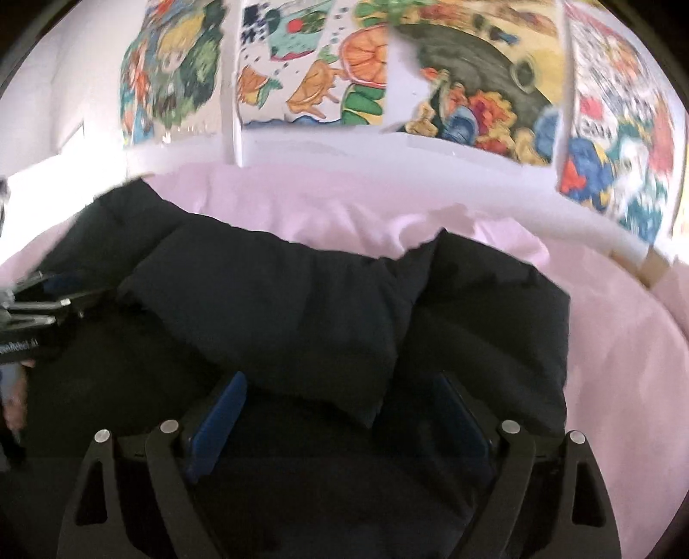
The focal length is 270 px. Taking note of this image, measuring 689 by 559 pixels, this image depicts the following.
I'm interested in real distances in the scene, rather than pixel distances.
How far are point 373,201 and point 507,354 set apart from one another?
0.764 ft

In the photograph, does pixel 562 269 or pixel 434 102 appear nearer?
pixel 562 269

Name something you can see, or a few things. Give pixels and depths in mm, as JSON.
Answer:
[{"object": "jacket", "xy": [302, 310], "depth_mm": 141}]

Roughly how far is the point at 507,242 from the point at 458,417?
0.754ft

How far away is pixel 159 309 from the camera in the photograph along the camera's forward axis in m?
0.115

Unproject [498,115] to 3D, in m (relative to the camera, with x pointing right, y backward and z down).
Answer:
(0.217, -0.252, -0.253)

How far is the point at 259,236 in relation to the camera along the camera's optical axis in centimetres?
15.8

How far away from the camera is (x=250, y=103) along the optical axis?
350mm

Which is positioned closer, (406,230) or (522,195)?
(406,230)

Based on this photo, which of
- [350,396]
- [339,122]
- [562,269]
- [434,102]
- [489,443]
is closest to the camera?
[489,443]

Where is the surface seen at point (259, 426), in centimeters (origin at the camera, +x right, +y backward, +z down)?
(-3.5, -10.0, 5.5)

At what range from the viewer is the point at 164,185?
29.0cm

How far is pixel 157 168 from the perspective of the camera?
51.7 cm

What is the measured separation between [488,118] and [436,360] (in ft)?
1.145

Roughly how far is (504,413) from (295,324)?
0.113 metres

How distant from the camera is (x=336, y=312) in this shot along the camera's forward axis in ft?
0.463

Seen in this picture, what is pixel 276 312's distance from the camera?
13.5cm

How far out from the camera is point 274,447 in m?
0.093
